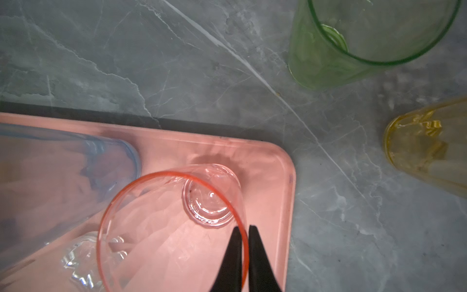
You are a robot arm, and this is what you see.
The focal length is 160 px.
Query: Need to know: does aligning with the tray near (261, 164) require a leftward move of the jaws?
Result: No
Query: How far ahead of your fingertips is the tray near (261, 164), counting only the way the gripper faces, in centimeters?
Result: Roughly 8.6 centimeters ahead of the tips.
